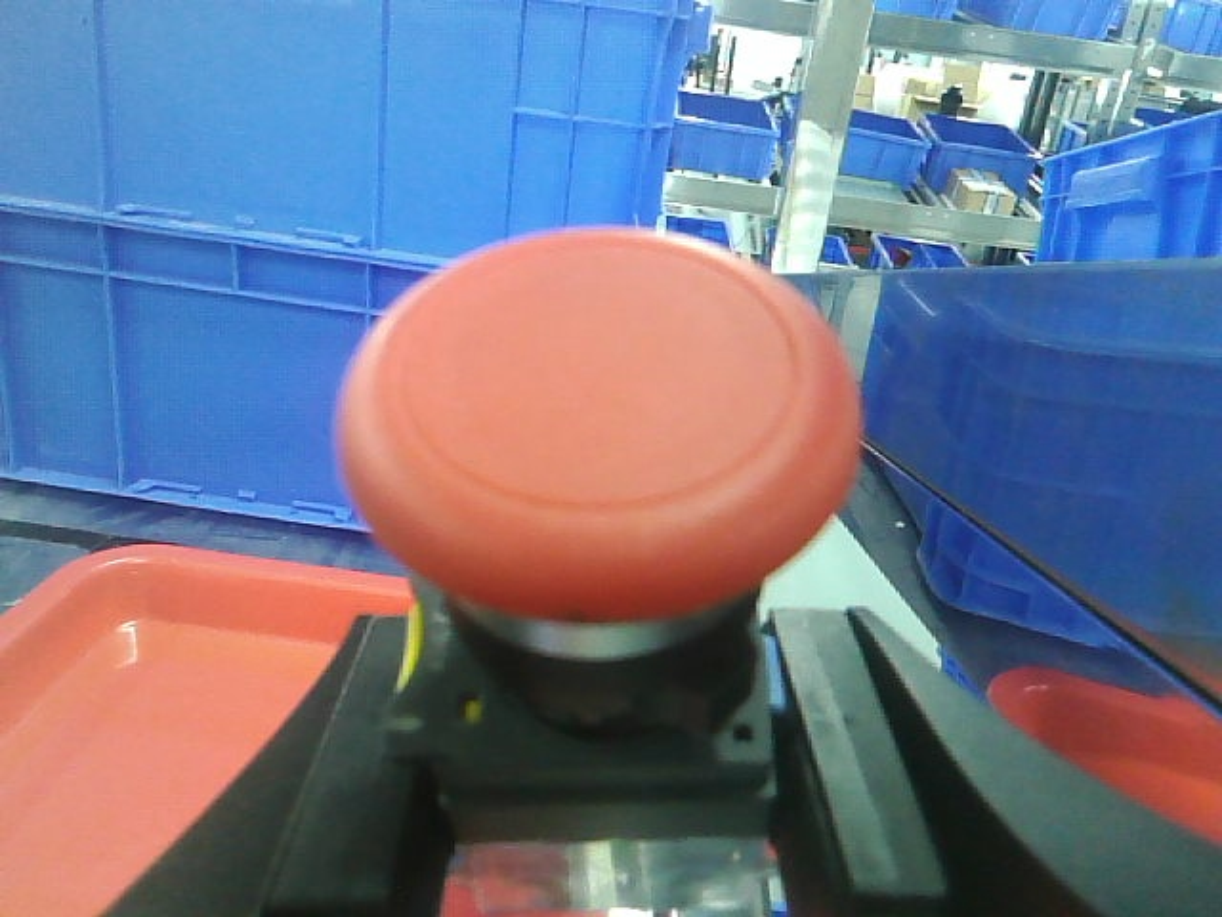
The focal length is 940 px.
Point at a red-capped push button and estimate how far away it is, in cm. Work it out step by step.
Pixel: (600, 425)
Opposite edges: (340, 426), (858, 426)
Apparent size = 858 - 340 = 518 px
Physical size ≈ 4.2 cm
Distance = focal length × physical size / apparent size = 940 × 4.2 / 518 = 7.6 cm
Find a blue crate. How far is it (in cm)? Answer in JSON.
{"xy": [172, 362], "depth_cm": 51.4}
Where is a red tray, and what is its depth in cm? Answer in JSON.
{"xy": [155, 663], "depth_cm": 42.0}
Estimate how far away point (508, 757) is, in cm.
8.6
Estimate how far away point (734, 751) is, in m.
0.086
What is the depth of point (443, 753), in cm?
8.6
